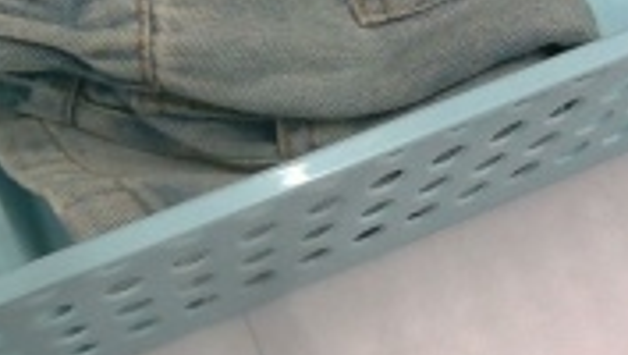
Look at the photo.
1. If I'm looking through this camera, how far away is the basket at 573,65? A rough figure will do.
15 cm
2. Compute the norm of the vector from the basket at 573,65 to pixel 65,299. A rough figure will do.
11 cm
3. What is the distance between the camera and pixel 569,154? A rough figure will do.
21 cm
